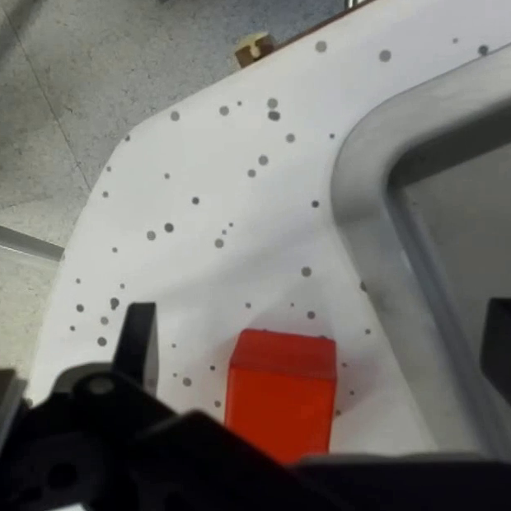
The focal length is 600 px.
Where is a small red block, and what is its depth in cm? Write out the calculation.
Location: (279, 405)
Opposite edges: (226, 390), (335, 402)
Size in pixels = √((335 − 226)² + (402 − 390)²) = 110 px
Actual size ≈ 2.8 cm
Distance = focal length × actual size / size in pixels = 600 × 2.8 / 110 = 15.3 cm
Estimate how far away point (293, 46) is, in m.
0.164
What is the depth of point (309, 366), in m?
0.160
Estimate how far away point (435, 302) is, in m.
0.179
